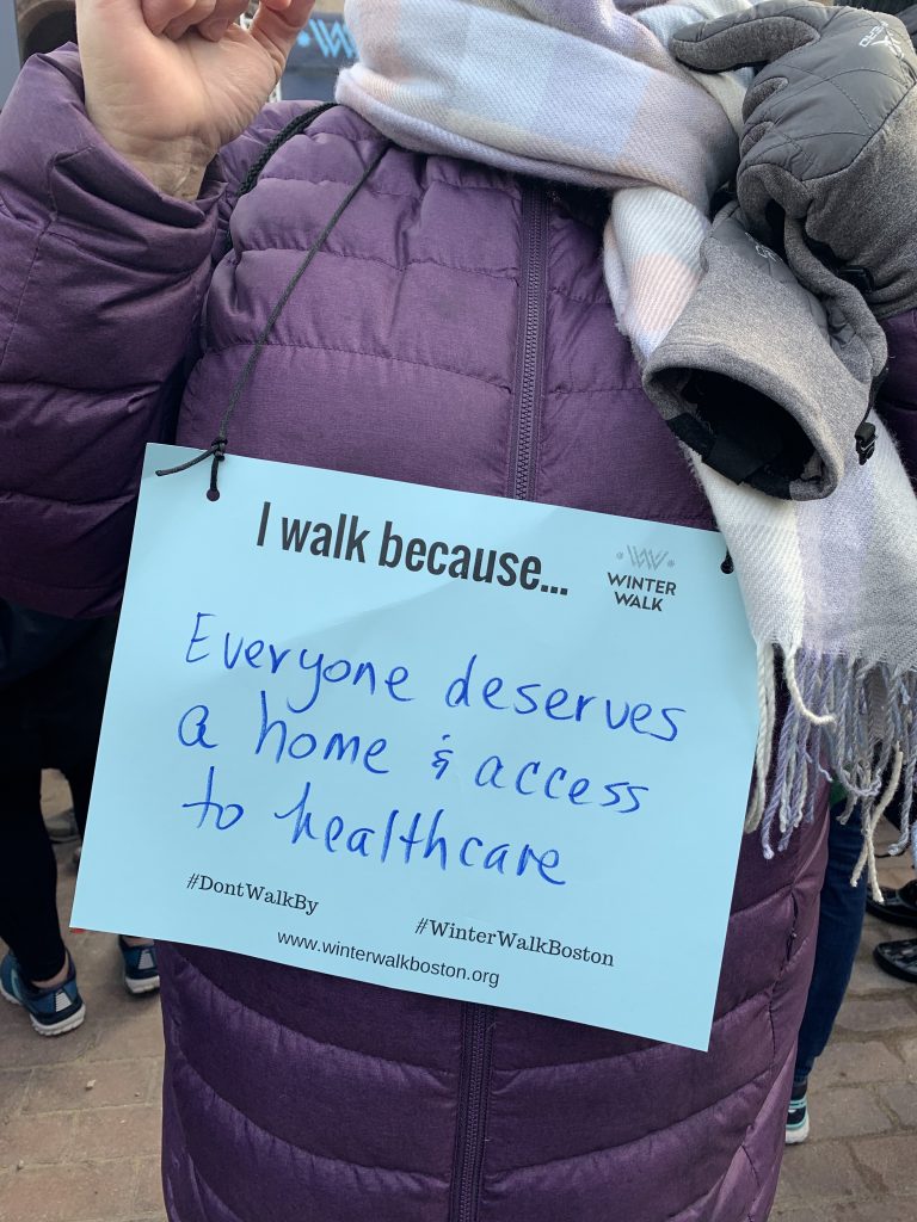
Would you say the light blue sign seen at [425, 745] sits under 0.4 metres away from the camera? (yes/no)
No

Using depth, how far is the black cord seen at [263, 339] from the jacket zipper seen at [530, 341], in meters?
0.116 metres

how far away is the black cord from the camera in this shot
In meters, please.
0.670 metres

What's the distance to the spot at pixel [702, 318] from the camera position, in meters?
0.606 metres

What's the camera depth reading for the jacket zipper seen at [530, 341], in meters?
0.666 metres

Range to the spot at pixel [882, 662], in meters?
0.661 metres

What's the depth of the spot at pixel [816, 713] in this frame, in meters?
0.668 metres

